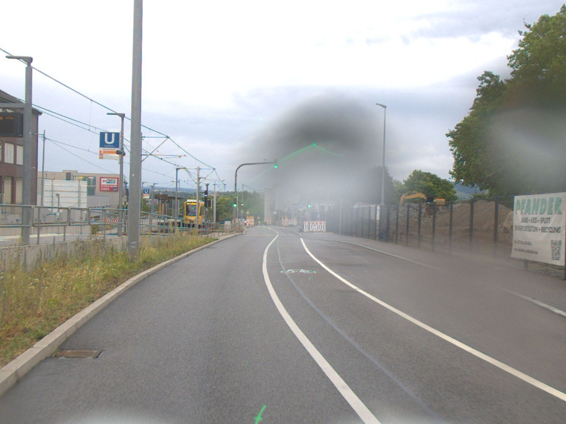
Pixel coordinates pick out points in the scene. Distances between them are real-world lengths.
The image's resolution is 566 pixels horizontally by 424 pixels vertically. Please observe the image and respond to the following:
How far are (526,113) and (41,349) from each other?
204 feet

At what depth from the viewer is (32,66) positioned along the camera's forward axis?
605 inches

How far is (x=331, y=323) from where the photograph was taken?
9.25m

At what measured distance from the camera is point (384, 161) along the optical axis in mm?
41397

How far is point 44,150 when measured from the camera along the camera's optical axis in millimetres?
56529

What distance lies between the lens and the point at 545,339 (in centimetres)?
819

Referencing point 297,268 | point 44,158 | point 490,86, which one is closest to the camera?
point 297,268

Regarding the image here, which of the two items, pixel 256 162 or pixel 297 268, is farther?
pixel 256 162

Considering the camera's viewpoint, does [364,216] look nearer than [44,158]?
Yes

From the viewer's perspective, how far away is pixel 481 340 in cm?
811

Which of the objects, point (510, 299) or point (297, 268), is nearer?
point (510, 299)

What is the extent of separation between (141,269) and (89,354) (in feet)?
32.6

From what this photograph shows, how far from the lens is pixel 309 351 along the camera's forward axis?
293 inches

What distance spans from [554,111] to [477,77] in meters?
11.7

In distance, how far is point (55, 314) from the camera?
9.20 m

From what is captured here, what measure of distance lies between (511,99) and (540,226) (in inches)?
1972

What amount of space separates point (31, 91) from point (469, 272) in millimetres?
11902

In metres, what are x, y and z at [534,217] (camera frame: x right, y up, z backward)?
(6.81, -0.14, -17.92)

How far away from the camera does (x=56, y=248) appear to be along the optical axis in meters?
15.9

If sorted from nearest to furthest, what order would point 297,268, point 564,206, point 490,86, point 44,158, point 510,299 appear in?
point 510,299, point 564,206, point 297,268, point 44,158, point 490,86

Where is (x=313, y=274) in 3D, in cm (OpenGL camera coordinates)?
(79, -155, -1688)

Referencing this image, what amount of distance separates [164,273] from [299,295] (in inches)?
227

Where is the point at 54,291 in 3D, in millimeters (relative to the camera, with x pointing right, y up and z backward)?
(-3880, -1296, -10864)
